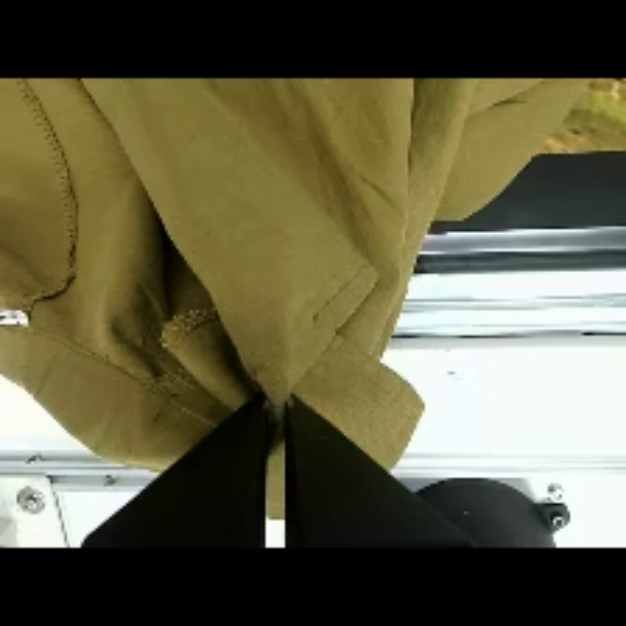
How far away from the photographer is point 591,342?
13.94 inches

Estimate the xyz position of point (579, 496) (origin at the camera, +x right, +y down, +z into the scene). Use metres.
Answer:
(0.184, 0.088, 0.383)

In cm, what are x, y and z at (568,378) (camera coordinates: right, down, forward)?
(16.8, 1.7, 36.3)

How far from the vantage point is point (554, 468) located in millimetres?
380

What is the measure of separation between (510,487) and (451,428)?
4.8cm

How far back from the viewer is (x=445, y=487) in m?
0.383

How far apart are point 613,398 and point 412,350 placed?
0.377ft

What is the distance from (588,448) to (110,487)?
29.9 centimetres

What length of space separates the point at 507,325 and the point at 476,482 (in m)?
0.097

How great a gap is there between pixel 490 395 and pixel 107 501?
0.257 meters

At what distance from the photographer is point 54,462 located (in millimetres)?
435

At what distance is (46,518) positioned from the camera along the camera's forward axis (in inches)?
17.42

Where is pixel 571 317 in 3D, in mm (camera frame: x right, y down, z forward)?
(164, -17, 351)

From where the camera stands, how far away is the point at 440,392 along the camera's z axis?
1.239 feet

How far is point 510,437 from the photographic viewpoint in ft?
1.246

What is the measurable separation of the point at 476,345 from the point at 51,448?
11.19 inches

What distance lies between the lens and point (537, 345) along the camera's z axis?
0.359 m

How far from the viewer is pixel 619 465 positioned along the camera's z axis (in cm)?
37.7
